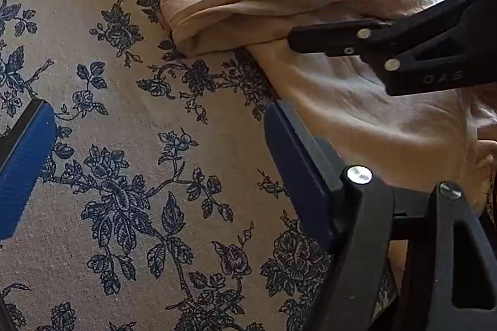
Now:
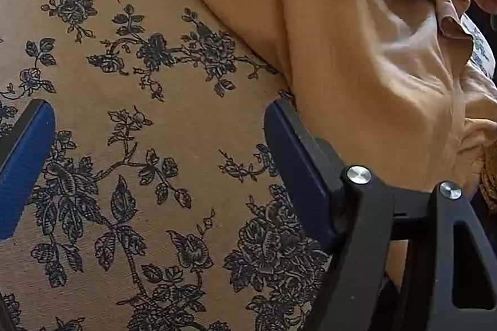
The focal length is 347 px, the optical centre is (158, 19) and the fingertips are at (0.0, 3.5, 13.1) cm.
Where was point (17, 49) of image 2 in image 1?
[68, 71]
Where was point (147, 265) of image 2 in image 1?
[193, 273]
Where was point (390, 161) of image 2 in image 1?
[406, 178]
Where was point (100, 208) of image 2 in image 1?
[152, 222]
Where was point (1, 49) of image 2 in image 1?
[53, 71]
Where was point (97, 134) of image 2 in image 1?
[148, 154]
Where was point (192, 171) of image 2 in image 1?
[233, 188]
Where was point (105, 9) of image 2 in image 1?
[150, 35]
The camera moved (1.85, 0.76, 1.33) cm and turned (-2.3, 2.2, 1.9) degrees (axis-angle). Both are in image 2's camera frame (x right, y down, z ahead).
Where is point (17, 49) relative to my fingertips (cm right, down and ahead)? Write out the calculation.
Same point in image 1: (68, 71)
Lens distortion: too large to triangulate
Depth ~ 17.1 cm
Right of the camera ~ -7.4 cm
Down from the camera ~ 1.6 cm
Offset = (right, down, depth) - fingertips = (-7.4, 1.6, 17.1) - (0.0, 3.5, 13.1) = (-7.4, -1.9, 4.0) cm
Between the fingers? no
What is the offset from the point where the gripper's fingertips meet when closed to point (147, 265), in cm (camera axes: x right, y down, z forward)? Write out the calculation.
Same point in image 1: (193, 273)
Lens distortion: too large to triangulate
Depth ~ 11.1 cm
Right of the camera ~ -0.4 cm
Down from the camera ~ 9.7 cm
Offset = (right, down, depth) - fingertips = (-0.4, 9.7, 11.1) - (0.0, 3.5, 13.1) = (-0.4, 6.2, -2.0) cm
Between the fingers? no
